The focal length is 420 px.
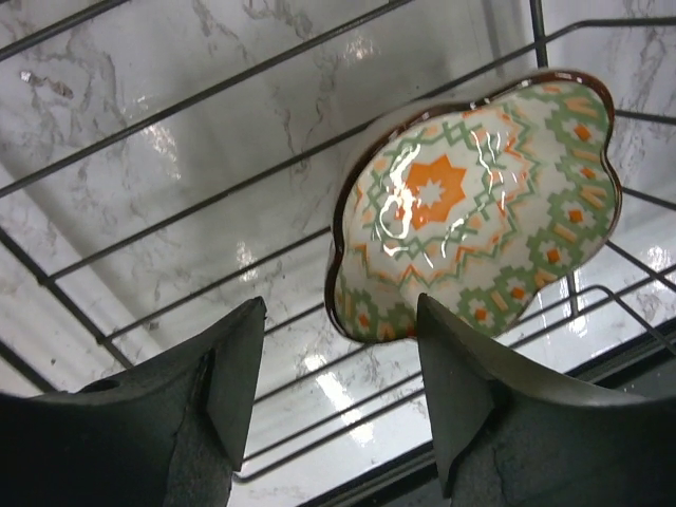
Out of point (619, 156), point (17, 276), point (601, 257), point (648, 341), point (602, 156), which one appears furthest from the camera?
point (648, 341)

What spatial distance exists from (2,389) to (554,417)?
223mm

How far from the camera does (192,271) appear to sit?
0.579 feet

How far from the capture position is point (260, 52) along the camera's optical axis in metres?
0.145

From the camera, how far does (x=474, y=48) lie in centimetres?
16.1

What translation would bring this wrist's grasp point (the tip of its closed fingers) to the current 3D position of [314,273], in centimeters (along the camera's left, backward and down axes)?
(1.2, -4.1, -1.1)

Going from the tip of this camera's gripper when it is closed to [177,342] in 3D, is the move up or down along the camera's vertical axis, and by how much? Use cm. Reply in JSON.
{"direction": "down", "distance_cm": 2.2}

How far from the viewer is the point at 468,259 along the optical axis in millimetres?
155

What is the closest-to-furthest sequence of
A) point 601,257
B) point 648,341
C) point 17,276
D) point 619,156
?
point 17,276
point 619,156
point 601,257
point 648,341

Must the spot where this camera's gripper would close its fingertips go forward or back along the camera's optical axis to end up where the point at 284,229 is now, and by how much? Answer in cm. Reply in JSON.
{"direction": "forward", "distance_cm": 2.8}

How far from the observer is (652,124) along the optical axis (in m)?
0.195

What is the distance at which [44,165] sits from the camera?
0.477ft

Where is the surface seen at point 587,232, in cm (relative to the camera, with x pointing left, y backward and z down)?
(-8.4, -14.2, -0.8)

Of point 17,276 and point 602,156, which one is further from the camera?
point 17,276

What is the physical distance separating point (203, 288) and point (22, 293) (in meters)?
0.069

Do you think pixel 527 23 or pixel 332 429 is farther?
pixel 332 429

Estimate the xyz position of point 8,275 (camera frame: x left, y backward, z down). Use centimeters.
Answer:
(13.1, -16.0, 0.8)

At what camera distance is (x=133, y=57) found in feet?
0.450

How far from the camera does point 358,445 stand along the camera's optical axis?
0.252 meters

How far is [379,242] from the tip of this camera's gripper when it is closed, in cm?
2.8

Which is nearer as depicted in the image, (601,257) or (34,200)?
(34,200)

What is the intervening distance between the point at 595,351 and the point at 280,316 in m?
0.205

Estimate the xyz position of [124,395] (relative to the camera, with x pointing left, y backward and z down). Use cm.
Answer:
(3.5, -6.5, 2.2)

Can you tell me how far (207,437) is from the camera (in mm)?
87

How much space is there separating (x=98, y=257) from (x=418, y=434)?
208 millimetres

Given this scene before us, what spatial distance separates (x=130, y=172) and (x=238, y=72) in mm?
55

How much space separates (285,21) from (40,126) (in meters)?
0.091
